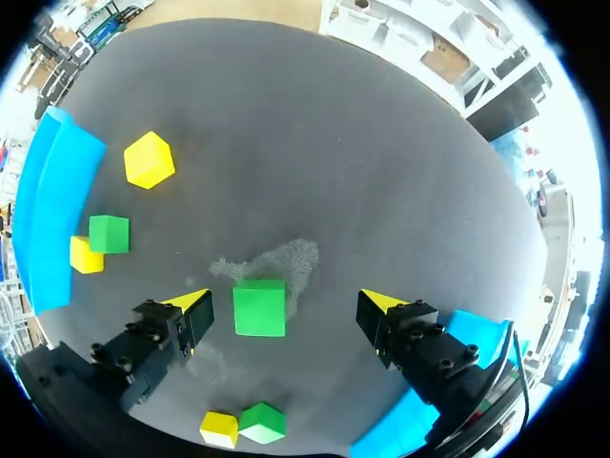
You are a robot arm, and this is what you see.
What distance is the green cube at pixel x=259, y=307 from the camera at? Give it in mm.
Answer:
101 millimeters.
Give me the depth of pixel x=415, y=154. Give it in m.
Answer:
0.140 meters.
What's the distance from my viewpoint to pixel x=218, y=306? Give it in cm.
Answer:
12.8 centimeters.
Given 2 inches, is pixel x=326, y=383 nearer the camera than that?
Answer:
No.
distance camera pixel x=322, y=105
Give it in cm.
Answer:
14.3 centimeters.
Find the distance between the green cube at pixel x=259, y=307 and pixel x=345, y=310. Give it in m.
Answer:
0.064 meters.
